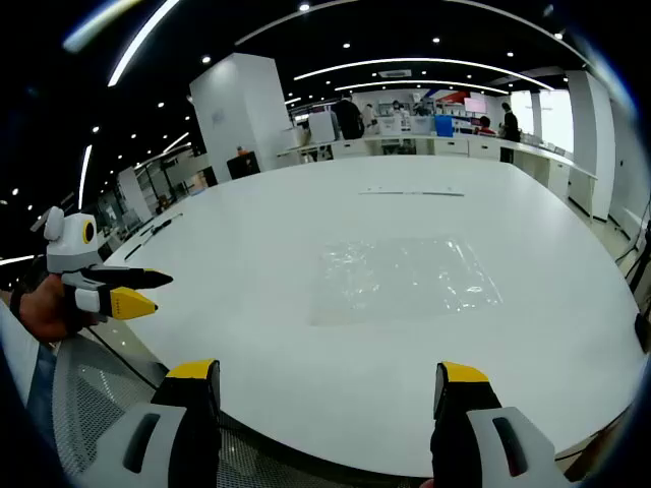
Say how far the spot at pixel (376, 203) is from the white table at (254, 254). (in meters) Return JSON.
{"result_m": 0.307}
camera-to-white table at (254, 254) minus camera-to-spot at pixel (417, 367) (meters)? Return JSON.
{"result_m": 0.237}
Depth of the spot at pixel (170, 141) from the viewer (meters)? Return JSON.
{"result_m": 3.539}
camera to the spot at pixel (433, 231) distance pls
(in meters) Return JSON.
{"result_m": 0.360}
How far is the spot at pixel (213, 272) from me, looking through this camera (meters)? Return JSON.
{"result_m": 0.391}
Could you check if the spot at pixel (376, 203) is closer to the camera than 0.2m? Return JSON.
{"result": false}
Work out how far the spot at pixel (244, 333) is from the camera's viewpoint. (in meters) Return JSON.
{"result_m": 0.252}
